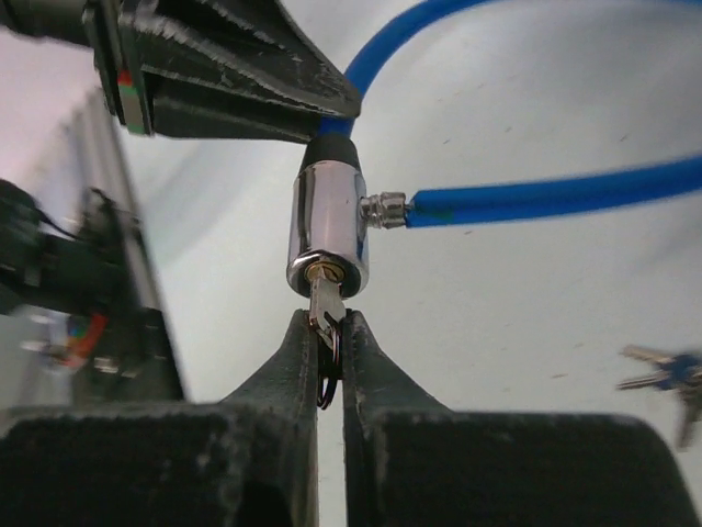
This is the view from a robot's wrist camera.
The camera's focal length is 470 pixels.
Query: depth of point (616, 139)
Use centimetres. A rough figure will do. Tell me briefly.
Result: 24 cm or so.
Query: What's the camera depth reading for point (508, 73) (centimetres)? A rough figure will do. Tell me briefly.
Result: About 29 cm.
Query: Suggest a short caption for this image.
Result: Gripper with a key in a blue cable lock
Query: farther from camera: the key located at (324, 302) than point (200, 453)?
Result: yes
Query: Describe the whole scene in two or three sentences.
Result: Black gripper jaws at the bottom of the view hold a key that is inserted in the chrome barrel of a blue cable lock. Another dark gripper at the upper left grasps the lock from the other side, above a pale, speckled surface. A small bunch of keys lies at the right, and blurry dark equipment is visible at the left.
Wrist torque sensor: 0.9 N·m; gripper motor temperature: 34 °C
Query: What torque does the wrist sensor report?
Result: 0.9 N·m
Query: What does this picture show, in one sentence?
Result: Two dark grippers handle a blue cable lock over a pale surface, one holding the lock and the other holding a key in its keyhole.
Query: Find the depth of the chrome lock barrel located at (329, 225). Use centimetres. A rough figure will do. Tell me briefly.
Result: The chrome lock barrel located at (329, 225) sits about 13 cm away.
